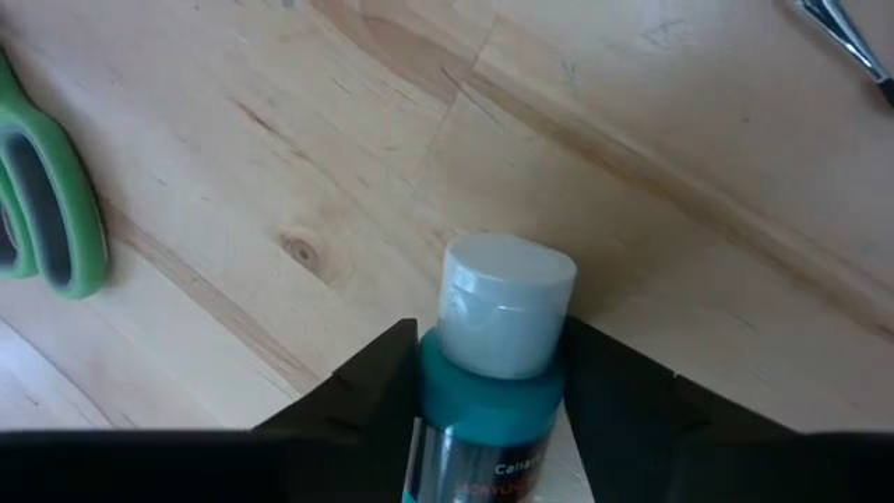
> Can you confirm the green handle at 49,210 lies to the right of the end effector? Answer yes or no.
no
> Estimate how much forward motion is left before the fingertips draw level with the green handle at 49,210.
0.069 m
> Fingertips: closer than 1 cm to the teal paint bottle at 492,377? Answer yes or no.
no
